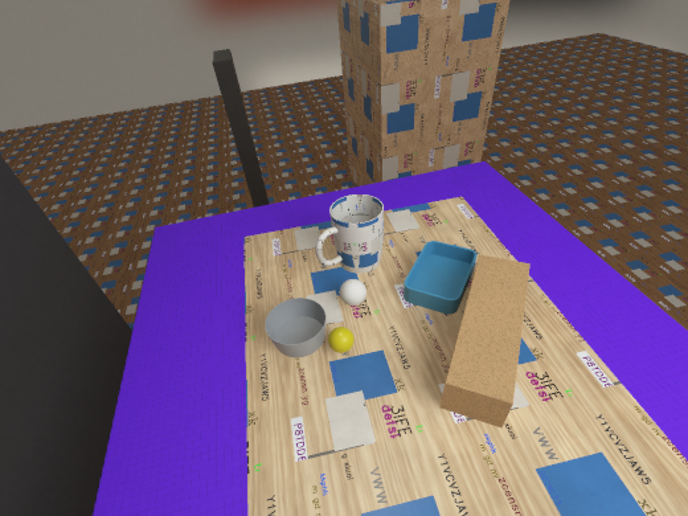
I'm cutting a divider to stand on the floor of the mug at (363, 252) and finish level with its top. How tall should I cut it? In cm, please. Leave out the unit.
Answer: 9
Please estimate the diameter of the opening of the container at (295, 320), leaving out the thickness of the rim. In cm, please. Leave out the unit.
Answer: 8
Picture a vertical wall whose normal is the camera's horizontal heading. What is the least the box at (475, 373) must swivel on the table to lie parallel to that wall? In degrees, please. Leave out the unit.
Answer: 67
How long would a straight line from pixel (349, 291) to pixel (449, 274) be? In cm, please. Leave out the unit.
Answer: 17
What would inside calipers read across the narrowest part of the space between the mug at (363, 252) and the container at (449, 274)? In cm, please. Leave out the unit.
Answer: 6
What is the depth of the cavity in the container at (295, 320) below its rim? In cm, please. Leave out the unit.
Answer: 3
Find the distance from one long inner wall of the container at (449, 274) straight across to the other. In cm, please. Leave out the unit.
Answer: 8
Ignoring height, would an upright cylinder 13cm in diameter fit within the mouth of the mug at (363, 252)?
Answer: No
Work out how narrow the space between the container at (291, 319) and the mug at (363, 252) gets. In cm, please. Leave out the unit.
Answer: 7
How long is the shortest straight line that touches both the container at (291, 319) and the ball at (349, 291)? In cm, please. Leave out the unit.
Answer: 4
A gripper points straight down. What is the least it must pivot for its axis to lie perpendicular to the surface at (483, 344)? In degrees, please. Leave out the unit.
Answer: 0
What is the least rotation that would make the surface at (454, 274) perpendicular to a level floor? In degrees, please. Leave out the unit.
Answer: 90
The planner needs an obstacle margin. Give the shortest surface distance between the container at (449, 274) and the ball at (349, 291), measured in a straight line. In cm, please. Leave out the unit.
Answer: 6
